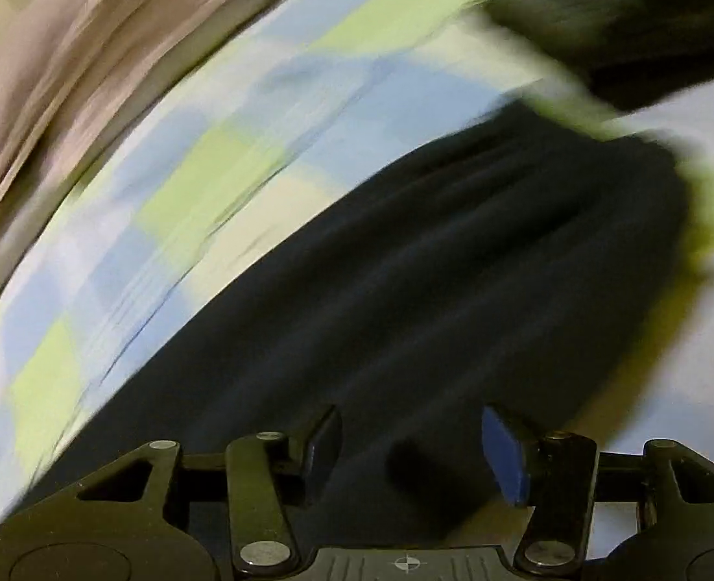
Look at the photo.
Question: distance camera the spot at (72, 375)
No need to be exact. Answer in a sentence.
Answer: It's 0.40 metres away.

Question: Distance of the spot at (535, 459) relative to the spot at (10, 334)? No need to be exact. Answer in a sentence.
Answer: They're about 0.71 metres apart.

Question: Where along the depth axis is the spot at (272, 520), counting from the camera? No need to be exact. Answer in a sentence.
Answer: It's 0.07 metres away.

Question: Estimate the camera's range to the spot at (10, 334). No need to be exact. Tell me briefly.
Answer: About 0.55 metres.

Question: Need the camera-distance difference: the spot at (340, 77) minus the spot at (519, 43). No need to be exact. Answer in a sentence.
Answer: Depth difference is 0.10 metres.

